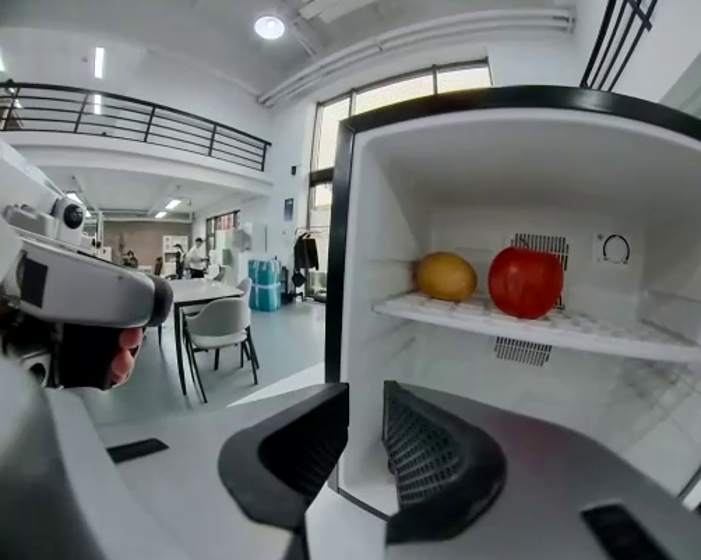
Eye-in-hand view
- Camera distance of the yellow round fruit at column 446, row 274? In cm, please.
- 22.7 cm
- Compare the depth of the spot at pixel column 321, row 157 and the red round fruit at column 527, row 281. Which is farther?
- the spot at pixel column 321, row 157
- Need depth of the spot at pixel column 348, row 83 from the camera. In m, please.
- 3.141 m
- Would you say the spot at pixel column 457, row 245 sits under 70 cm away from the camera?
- yes
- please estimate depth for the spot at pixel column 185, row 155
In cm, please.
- 290.3 cm
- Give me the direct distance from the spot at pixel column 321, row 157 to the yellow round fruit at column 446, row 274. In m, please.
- 4.446 m
